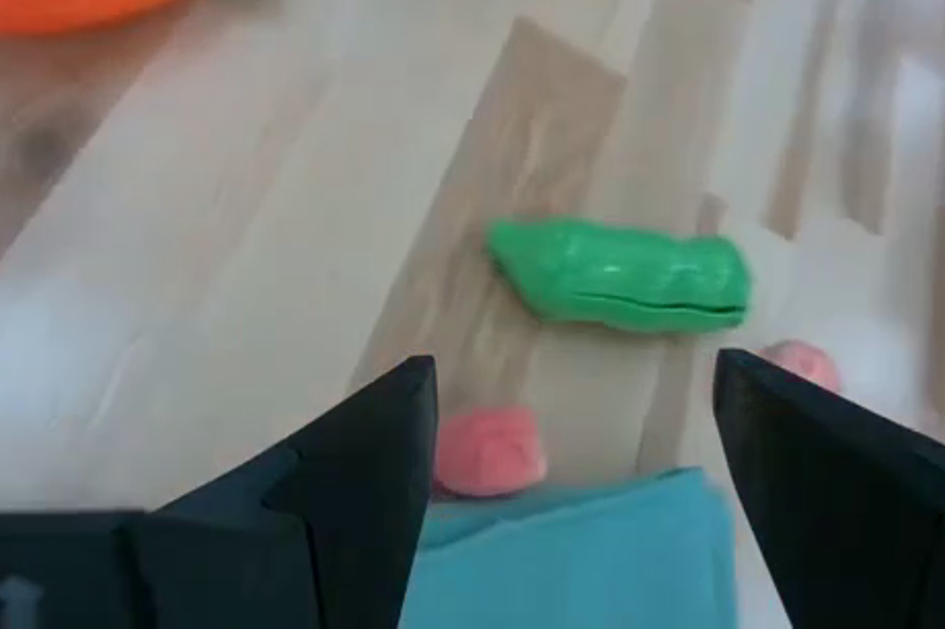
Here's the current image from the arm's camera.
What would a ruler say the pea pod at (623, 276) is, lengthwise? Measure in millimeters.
83
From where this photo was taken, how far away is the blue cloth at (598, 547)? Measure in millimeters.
176
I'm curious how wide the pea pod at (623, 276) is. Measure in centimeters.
3.0
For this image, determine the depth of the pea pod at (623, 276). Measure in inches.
7.6
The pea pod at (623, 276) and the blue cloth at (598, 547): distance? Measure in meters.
0.074
